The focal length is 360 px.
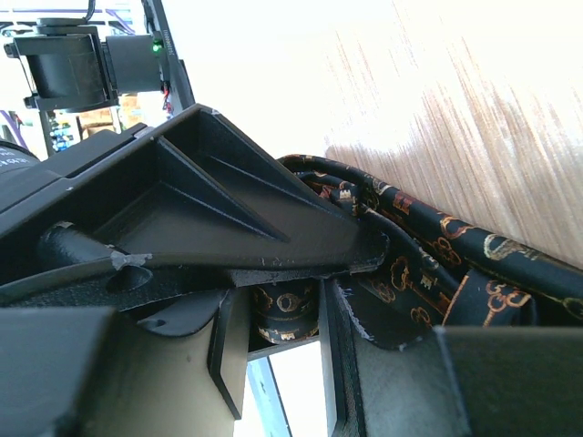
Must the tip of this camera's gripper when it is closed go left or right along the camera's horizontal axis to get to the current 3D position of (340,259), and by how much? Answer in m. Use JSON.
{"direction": "right", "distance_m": 0.018}

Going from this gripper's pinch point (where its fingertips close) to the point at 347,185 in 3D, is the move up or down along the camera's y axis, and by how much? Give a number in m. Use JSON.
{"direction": "up", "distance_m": 0.031}

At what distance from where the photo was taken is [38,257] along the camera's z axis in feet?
0.279

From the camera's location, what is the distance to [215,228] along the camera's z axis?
0.108 meters

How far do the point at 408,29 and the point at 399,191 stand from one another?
0.046 meters

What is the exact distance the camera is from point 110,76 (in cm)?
39.3

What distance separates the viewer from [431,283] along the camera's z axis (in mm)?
111

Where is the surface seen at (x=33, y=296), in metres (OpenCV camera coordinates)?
(-0.054, 0.016, 0.073)

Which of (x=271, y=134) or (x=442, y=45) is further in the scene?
(x=271, y=134)

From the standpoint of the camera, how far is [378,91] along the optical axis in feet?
0.360

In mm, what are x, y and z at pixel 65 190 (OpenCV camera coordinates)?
(-58, -7, 90)

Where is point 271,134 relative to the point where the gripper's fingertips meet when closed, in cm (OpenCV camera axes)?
(-0.9, -6.4, 4.5)

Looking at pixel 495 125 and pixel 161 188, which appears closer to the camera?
pixel 495 125

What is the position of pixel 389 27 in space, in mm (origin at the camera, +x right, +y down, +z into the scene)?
(27, -53, 99)

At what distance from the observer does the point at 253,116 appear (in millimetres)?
216

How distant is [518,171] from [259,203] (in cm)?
7.7

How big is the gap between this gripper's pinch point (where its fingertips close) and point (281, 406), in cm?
21.5

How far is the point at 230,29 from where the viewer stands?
0.721ft

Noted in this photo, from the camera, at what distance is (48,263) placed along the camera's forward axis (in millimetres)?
85

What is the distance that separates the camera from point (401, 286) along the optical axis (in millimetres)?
124

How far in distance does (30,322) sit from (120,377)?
0.034ft

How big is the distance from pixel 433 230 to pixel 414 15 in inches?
2.27

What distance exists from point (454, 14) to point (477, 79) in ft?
0.052

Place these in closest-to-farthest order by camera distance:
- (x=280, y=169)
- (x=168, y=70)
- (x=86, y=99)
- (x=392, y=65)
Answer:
(x=392, y=65) → (x=280, y=169) → (x=86, y=99) → (x=168, y=70)

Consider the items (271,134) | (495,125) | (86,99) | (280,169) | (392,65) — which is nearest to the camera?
(495,125)

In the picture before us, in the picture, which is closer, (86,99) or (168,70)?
(86,99)

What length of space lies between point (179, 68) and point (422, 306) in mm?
371
